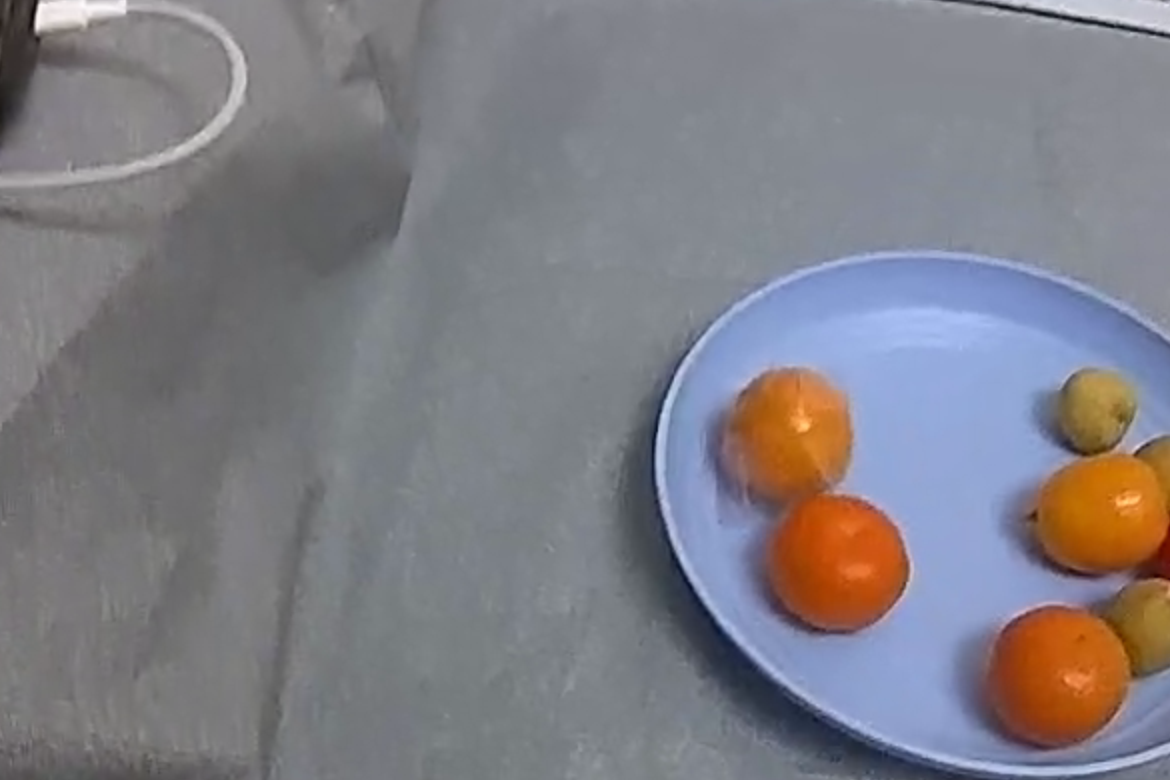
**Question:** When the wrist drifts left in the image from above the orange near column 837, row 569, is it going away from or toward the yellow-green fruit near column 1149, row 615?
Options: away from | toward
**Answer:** away from

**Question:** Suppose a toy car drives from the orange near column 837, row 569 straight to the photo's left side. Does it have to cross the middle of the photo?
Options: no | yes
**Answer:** yes

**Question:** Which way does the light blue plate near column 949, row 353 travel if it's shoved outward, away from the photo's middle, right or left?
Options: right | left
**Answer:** right

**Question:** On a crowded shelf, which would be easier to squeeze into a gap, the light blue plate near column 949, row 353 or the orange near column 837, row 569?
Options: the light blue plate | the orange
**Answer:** the orange

